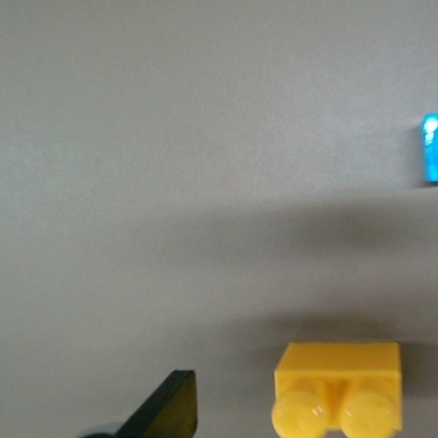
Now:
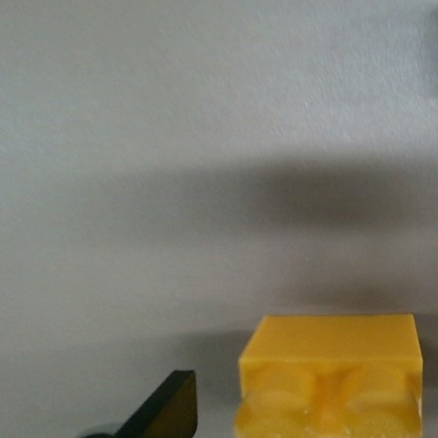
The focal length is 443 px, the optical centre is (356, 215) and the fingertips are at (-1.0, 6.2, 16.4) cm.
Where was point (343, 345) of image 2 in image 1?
[346, 364]
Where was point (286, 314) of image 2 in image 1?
[305, 341]
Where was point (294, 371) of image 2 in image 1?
[311, 380]
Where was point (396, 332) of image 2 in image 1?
[384, 354]
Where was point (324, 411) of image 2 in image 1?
[332, 408]
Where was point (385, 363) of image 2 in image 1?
[374, 376]
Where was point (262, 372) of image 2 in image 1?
[290, 381]
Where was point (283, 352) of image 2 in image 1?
[304, 367]
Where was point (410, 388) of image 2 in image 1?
[392, 393]
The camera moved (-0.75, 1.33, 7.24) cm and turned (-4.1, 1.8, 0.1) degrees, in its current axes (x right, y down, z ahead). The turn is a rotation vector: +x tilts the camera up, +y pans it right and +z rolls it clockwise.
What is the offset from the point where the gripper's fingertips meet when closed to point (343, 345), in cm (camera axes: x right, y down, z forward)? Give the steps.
Same point in image 1: (346, 364)
Lens distortion: small
With the camera's turn undone = (346, 364) rotated by (4.1, -1.8, -0.1) degrees = (333, 330)
Parallax in y = 330 − 345 = -15 px
Pixels from centre = 330 − 215 = 115 px
Depth = (focal length × move down − pixels from centre × move ahead) / parallax = (443 × 1.33 − 115 × 7.24) / (-15) = (589.19 − 832.6) / (-15) = -243.41 / (-15) = 16.2 cm
Right of the camera = (x − centre x) × depth / focal length = (343 − 356) × 16.2 / 443 = -0.5 cm
Down from the camera = (y − centre y) × depth / focal length = (345 − 215) × 16.2 / 443 = 4.8 cm
Offset = (right, down, depth) − fingertips = (-0.5, 4.8, 16.2) − (-1.0, 6.2, 16.4) = (0.5, -1.4, -0.2) cm
Between the fingers? maybe
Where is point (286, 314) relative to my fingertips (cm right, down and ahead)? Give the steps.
Same point in image 1: (305, 341)
Lens distortion: small
With the camera's turn undone = (305, 341) rotated by (4.1, -1.8, -0.1) degrees = (292, 308)
Parallax in x = 292 − 286 = 6 px, too small to triangulate
Depth by eye ≈ 18.4 cm
Right of the camera = (x − centre x) × depth / focal length = (286 − 356) × 18.4 / 443 = -2.9 cm
Down from the camera = (y − centre y) × depth / focal length = (314 − 215) × 18.4 / 443 = 4.1 cm
Offset = (right, down, depth) − fingertips = (-2.9, 4.1, 18.4) − (-1.0, 6.2, 16.4) = (-1.9, -2.1, 2.0) cm
Between the fingers? no
